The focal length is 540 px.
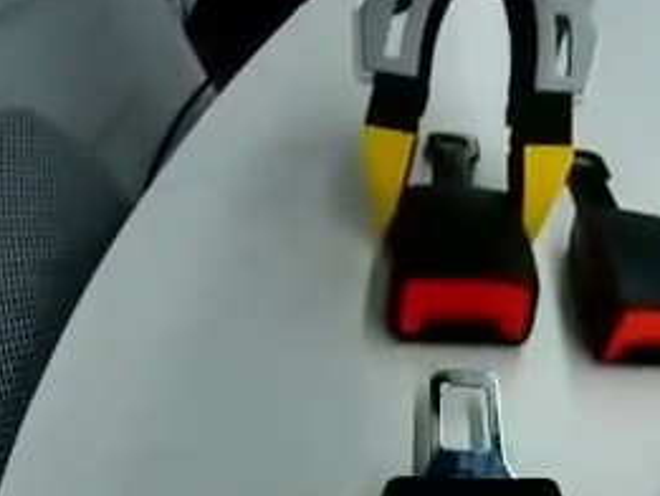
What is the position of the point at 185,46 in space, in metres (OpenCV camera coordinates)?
(-0.111, -0.148, 0.368)

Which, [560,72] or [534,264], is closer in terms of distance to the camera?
[534,264]

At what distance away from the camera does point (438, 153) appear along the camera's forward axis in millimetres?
284

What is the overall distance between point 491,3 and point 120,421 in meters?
0.611

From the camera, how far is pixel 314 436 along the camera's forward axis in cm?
16.5

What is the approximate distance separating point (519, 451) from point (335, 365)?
70 mm

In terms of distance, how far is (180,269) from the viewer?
0.234 m

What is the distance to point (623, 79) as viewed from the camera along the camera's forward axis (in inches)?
15.87

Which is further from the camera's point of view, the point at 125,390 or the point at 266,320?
the point at 266,320

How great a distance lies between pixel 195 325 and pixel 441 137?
0.172 metres

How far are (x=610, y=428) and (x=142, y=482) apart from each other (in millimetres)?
158

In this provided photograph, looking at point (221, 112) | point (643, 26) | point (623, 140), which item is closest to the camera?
point (623, 140)

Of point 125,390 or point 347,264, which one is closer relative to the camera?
point 125,390

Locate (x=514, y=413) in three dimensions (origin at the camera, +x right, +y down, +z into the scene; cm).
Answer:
(6.0, 5.5, 16.4)

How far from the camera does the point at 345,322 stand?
0.661 feet

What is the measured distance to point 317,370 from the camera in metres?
0.185

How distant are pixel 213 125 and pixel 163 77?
63mm

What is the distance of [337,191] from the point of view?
0.272 metres

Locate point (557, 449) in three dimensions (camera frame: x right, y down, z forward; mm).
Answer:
(72, 64, 151)

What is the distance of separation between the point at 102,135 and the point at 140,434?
238mm

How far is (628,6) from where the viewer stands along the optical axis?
2.178 ft

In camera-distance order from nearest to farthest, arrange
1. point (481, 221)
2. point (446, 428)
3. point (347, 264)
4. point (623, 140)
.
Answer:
point (446, 428) → point (481, 221) → point (347, 264) → point (623, 140)

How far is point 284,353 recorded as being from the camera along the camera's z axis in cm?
19.3
